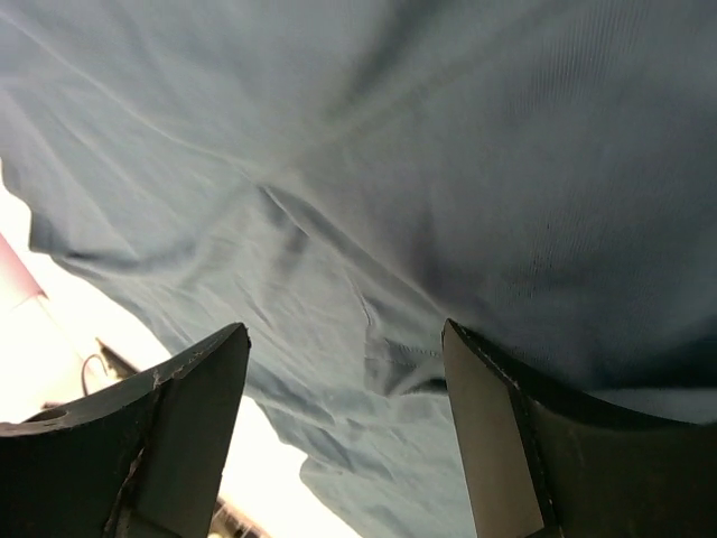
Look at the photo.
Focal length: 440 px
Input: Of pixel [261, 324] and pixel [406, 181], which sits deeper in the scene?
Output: pixel [261, 324]
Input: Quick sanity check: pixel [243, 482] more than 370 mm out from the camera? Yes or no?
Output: yes
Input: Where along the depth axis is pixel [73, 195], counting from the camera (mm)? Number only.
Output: 318
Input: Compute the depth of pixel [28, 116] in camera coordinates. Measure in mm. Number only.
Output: 281
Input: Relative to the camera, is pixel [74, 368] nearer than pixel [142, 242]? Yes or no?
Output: no
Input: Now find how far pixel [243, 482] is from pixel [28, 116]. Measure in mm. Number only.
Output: 508
